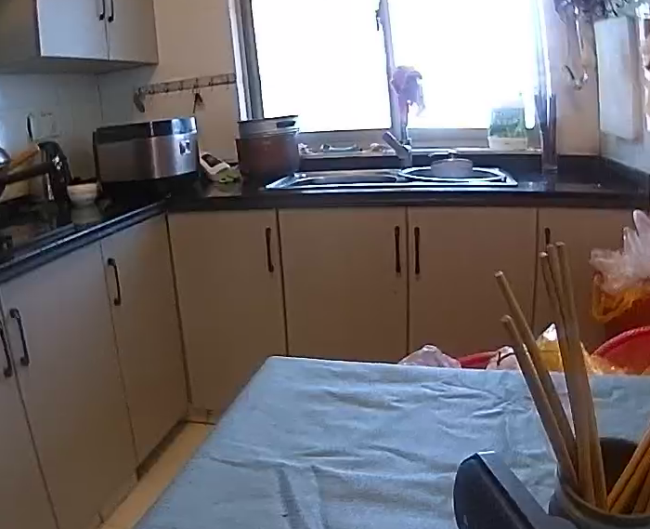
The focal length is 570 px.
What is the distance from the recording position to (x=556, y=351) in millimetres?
890

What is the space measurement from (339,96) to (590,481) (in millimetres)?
2014

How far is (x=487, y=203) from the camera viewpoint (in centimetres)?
149.5

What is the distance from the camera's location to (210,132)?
7.061 feet

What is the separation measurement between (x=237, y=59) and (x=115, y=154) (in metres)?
0.689

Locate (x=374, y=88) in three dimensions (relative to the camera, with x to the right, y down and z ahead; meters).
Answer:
(0.205, -0.666, 2.117)

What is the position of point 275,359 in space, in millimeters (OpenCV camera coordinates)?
(-60, 116, 695)

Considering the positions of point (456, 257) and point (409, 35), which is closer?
point (456, 257)

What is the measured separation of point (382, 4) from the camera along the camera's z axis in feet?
6.548

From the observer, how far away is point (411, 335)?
1.638 meters

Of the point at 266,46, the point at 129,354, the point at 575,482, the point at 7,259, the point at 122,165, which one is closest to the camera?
the point at 575,482

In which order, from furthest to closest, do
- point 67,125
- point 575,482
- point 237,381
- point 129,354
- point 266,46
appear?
point 266,46 > point 67,125 > point 237,381 > point 129,354 > point 575,482

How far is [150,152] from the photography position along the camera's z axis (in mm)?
1622

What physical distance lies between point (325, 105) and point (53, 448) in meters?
1.590

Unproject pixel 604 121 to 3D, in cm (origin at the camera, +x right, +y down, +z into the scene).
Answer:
(94.0, -46.8, 169.4)

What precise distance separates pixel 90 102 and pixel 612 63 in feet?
6.364

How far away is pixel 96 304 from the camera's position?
132.9 centimetres

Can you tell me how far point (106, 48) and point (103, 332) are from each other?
101.0cm

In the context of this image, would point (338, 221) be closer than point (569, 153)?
Yes

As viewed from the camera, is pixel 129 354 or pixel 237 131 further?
pixel 237 131

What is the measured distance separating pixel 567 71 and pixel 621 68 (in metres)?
0.326

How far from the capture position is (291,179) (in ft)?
6.245

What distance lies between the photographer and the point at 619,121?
1.555 meters
